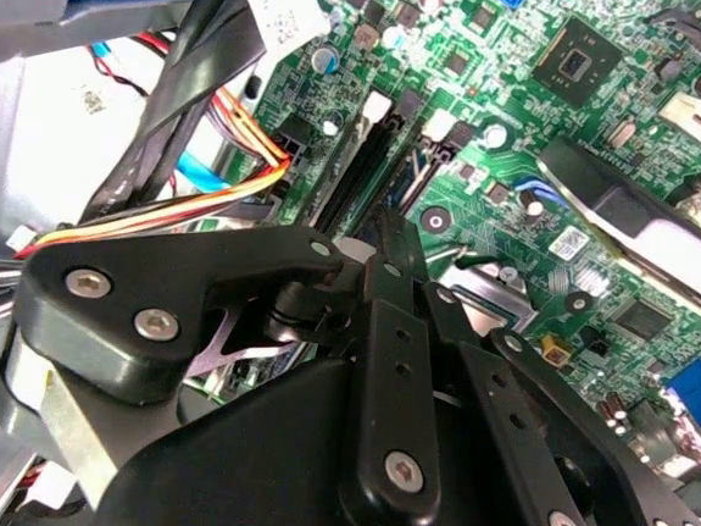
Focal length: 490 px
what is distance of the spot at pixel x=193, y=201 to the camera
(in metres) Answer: Roughly 0.143 metres
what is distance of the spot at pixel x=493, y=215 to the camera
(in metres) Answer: Roughly 0.189 metres
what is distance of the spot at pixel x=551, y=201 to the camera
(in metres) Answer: Roughly 0.185 metres
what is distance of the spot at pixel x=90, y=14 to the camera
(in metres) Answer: Roughly 0.076 metres
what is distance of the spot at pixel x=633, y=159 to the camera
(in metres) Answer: Roughly 0.173 metres
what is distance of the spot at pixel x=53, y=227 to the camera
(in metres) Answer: Roughly 0.220 metres
